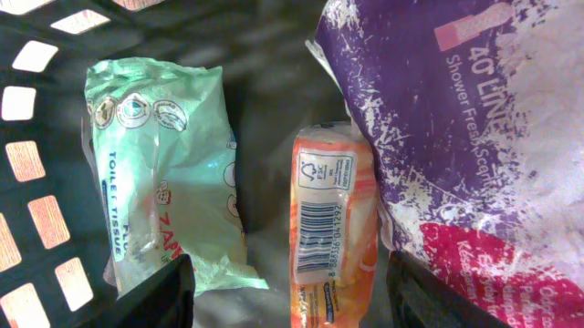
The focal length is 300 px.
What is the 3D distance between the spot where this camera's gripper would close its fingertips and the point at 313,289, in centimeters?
1.1

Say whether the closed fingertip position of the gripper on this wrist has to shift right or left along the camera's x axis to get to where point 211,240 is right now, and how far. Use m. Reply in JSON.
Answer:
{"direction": "left", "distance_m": 0.036}

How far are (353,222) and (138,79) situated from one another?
104mm

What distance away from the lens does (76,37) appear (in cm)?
13.2

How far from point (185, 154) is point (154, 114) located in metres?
0.021

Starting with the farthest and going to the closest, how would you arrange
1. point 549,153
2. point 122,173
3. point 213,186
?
point 213,186
point 122,173
point 549,153

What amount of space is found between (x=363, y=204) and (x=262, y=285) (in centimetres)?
7.6

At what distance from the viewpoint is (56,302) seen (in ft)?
0.478

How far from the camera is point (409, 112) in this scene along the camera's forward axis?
81mm

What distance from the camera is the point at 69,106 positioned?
15.2cm

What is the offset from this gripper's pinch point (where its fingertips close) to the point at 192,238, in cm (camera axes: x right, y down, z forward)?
(-4.3, -0.2, 3.3)

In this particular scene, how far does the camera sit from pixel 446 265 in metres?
0.084

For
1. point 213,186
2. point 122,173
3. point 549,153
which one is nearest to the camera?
point 549,153

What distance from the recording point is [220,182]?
140mm

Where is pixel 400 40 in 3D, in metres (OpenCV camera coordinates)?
(0.029, -0.034, 0.080)

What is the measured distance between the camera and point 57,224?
5.93 inches

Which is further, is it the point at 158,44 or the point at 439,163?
the point at 158,44

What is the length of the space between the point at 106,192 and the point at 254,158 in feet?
0.218

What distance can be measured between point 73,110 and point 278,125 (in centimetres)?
10.9

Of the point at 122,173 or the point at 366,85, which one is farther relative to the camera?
the point at 122,173

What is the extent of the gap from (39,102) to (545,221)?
20.7 cm

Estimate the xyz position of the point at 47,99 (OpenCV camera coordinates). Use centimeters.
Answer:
(-12.3, -3.3, 14.7)

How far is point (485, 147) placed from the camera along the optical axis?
75 millimetres

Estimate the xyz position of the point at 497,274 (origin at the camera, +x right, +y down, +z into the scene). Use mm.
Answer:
(55, 29, 78)

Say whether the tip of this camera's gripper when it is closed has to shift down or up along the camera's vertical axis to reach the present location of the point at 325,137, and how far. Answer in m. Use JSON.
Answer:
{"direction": "up", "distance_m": 0.042}

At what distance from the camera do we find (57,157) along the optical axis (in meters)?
0.154
